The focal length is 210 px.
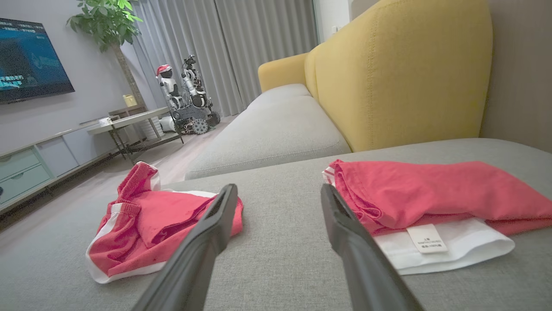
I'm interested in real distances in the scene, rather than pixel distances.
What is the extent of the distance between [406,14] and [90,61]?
11.592 feet

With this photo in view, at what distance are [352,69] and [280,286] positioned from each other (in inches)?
22.61

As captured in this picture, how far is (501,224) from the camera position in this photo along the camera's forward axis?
20.5 cm

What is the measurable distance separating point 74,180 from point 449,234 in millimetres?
3049

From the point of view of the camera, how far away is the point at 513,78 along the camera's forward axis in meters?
0.440

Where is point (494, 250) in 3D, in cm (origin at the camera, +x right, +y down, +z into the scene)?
(19.7, 6.9, 18.5)

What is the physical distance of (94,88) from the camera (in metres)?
2.578

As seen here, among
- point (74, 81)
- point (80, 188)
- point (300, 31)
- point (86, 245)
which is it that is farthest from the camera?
point (300, 31)

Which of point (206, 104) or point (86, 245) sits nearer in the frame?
point (86, 245)

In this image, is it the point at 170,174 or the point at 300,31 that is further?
the point at 300,31

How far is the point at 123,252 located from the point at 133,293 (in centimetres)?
6.9

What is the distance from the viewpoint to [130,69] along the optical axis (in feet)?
10.169

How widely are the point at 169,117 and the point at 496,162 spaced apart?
3626 mm

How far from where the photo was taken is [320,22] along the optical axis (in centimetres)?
278.6

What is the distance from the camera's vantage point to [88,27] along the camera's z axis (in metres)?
2.497

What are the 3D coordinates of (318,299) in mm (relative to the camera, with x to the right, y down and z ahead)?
(38, 115, 193)

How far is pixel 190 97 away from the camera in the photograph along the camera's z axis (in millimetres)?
2864

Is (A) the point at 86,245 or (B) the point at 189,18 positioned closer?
(A) the point at 86,245

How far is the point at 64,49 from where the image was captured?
225.0cm

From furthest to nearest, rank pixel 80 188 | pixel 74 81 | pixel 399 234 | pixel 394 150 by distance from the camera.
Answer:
1. pixel 74 81
2. pixel 80 188
3. pixel 394 150
4. pixel 399 234

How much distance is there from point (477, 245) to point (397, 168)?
0.371 feet

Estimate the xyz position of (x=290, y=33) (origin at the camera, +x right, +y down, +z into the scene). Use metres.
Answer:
(0.218, -2.157, 3.236)

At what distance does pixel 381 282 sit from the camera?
6.2 cm
